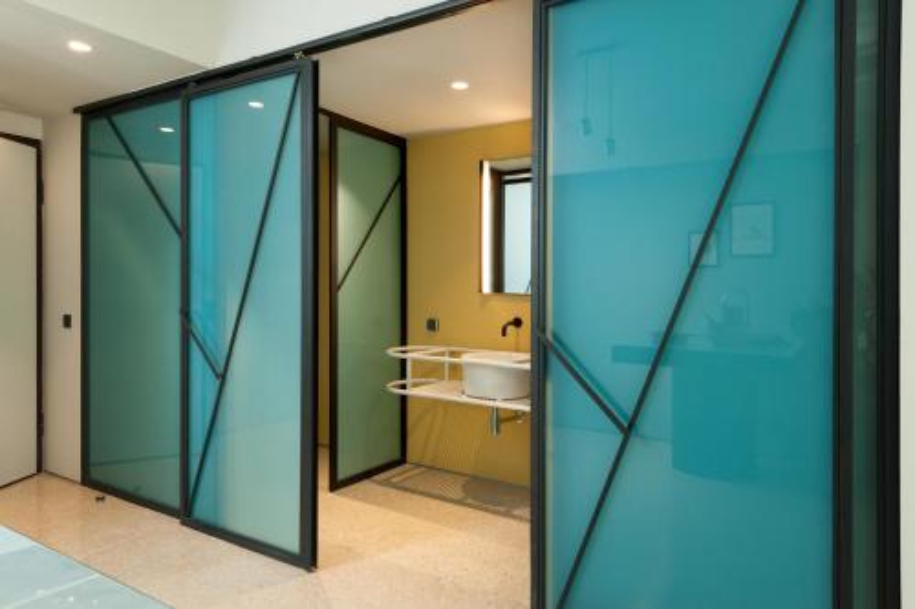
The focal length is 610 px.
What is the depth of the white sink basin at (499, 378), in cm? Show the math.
Edge pixels: (461, 375), (530, 375)
Physical span ≈ 36.0 cm
Apparent span = 530 − 461 = 69 px
Depth = focal length × physical span ÷ apparent span = 610 × 36.0 ÷ 69 = 318.3 cm
